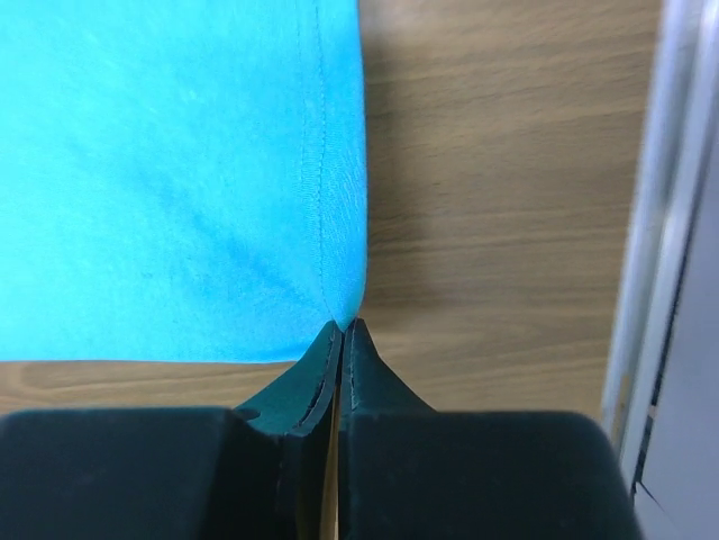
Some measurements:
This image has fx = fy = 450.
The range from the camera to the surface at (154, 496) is 3.0 cm.
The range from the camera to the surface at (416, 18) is 13.4 cm.
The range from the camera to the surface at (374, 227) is 16.0 cm.
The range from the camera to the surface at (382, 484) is 3.0 cm.
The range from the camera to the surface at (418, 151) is 15.0 cm.
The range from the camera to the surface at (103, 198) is 15.6 cm.
